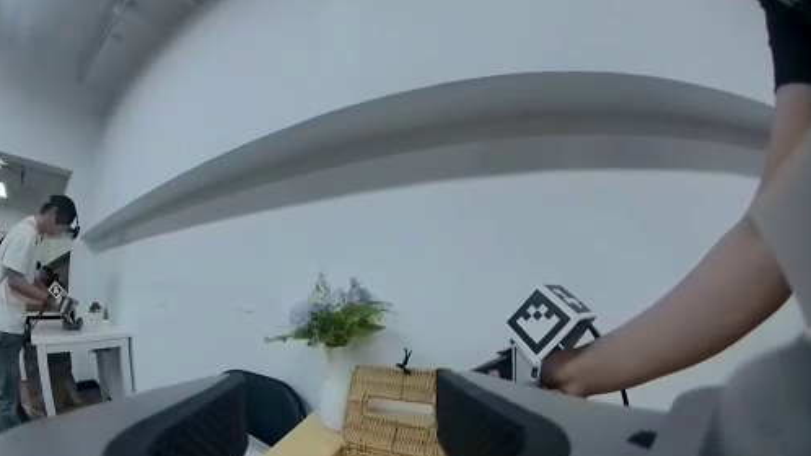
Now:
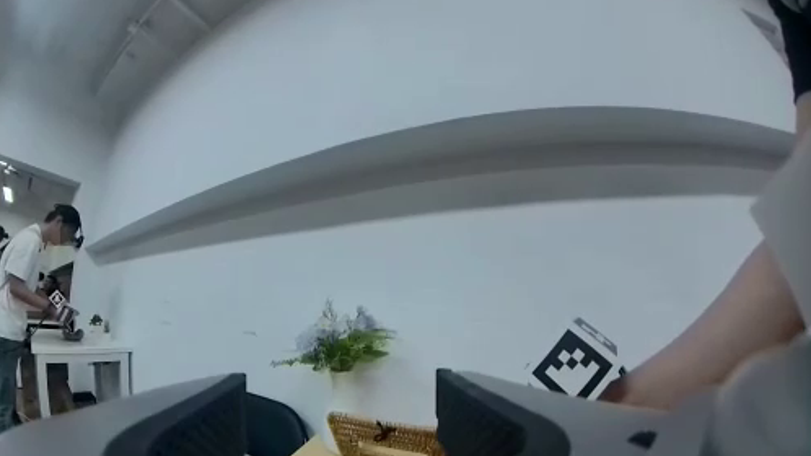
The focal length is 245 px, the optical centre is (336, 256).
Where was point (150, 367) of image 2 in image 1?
[150, 352]
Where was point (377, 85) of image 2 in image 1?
[368, 51]
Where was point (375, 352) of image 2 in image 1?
[370, 326]
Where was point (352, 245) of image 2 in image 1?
[345, 217]
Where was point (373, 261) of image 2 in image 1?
[367, 233]
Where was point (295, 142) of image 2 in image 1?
[284, 112]
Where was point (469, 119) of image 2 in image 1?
[465, 83]
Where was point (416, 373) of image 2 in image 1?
[411, 346]
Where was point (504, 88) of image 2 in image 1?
[500, 52]
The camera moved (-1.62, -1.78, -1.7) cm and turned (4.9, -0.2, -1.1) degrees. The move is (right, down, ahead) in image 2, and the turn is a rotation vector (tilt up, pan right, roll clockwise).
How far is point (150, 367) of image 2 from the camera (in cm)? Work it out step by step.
Same point in image 1: (150, 352)
Lens distortion: too large to triangulate
Depth ≈ 107.5 cm
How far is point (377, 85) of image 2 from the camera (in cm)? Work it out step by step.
Same point in image 1: (368, 51)
Lens distortion: too large to triangulate
Depth ≈ 57.5 cm
